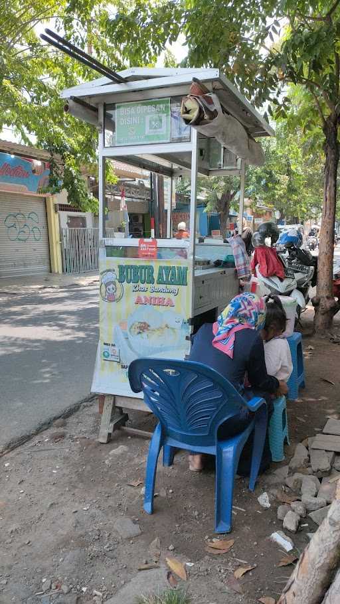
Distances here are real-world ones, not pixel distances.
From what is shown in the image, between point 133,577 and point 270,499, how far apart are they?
1.03 m

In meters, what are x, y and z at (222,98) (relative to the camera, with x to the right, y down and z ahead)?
(0.41, -1.58, 3.47)

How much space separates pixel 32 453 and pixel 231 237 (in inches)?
115

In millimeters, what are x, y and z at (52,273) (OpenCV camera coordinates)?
(-4243, -1016, 16094)

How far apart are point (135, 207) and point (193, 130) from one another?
14.8 m

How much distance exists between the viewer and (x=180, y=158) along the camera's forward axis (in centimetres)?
494

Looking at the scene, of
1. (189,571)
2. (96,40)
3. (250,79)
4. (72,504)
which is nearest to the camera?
(189,571)

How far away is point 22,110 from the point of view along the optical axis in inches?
391

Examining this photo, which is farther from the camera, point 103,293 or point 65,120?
point 65,120

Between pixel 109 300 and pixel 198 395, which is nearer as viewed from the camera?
pixel 198 395

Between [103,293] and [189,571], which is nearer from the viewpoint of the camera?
[189,571]

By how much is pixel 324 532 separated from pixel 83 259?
16200mm

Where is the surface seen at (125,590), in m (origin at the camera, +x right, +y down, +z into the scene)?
(-0.21, 1.35, 2.10)

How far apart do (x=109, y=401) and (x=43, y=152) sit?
1281 centimetres

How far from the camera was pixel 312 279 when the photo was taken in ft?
25.0

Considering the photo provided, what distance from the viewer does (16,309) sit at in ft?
31.2

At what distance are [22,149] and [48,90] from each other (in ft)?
12.8

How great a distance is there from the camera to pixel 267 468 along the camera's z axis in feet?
10.4

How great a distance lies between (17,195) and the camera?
48.3ft

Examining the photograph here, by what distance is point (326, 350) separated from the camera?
20.3 feet

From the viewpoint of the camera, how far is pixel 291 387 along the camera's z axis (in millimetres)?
4352

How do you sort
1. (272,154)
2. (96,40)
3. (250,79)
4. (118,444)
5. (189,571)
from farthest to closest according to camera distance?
(272,154) > (96,40) > (250,79) > (118,444) > (189,571)

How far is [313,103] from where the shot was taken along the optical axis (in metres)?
6.76
